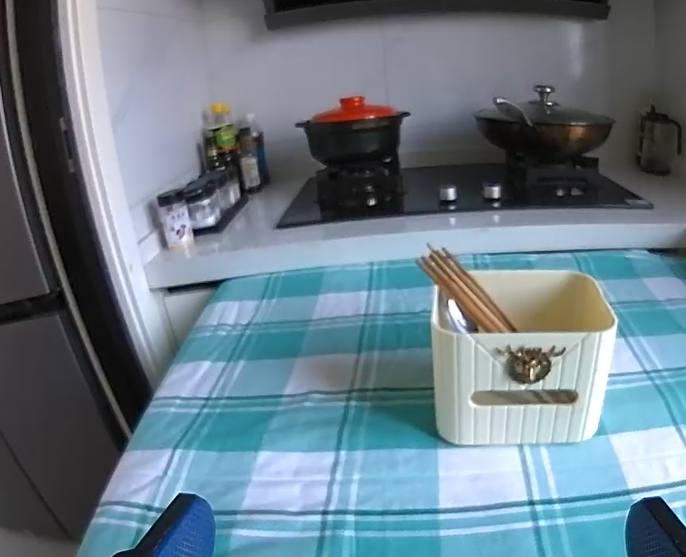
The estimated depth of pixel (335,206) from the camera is 101.8 cm.
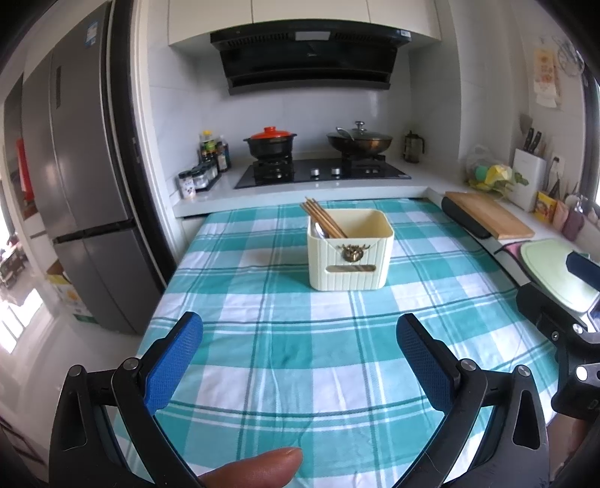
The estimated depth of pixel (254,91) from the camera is 106.0 cm.
